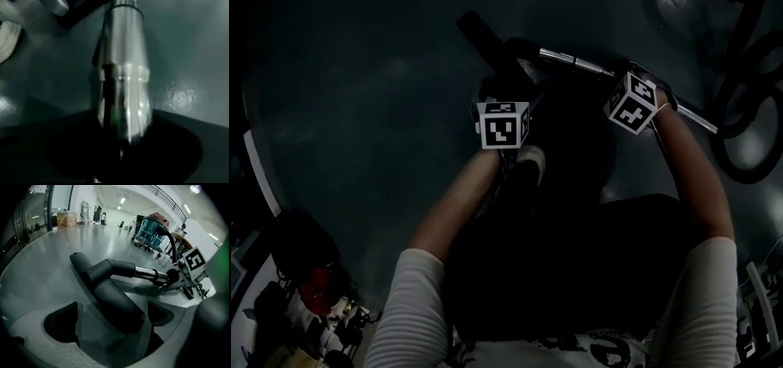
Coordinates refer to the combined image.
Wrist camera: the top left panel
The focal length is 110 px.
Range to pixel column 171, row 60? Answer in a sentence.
Pixel column 171, row 60 is at a depth of 14.2 cm.
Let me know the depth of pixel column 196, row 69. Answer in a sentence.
In this image, the depth of pixel column 196, row 69 is roughly 13.4 cm.
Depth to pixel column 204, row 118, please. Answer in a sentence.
Pixel column 204, row 118 is at a depth of 12.5 cm.
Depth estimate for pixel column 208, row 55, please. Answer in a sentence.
The depth of pixel column 208, row 55 is 13.3 cm.
